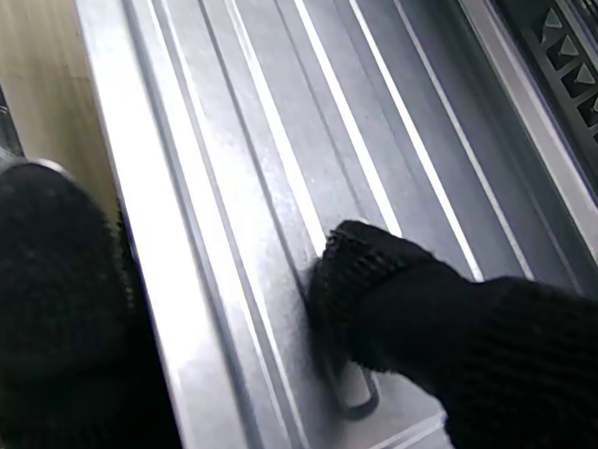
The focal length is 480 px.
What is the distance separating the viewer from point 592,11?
242mm

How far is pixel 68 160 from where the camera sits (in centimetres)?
15.9

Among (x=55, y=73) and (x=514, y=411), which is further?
(x=55, y=73)

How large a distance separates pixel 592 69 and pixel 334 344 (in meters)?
0.227

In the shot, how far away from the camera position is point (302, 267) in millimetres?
114

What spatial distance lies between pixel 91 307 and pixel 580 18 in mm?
277

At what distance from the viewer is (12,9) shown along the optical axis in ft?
0.567

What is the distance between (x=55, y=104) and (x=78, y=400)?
0.116 m

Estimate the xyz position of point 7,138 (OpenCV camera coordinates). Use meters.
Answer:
(-0.084, -0.025, 0.152)

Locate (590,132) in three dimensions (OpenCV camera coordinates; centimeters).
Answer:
(15.5, -4.9, 23.7)

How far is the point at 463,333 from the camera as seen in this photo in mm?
71

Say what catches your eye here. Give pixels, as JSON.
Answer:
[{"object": "tray", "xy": [241, 113]}]

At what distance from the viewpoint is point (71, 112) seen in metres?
0.167

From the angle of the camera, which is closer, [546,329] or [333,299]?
[546,329]

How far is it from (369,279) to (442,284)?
0.017 meters

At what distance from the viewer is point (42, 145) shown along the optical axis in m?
0.157

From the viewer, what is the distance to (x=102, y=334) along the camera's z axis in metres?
0.079

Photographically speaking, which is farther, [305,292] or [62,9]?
[62,9]
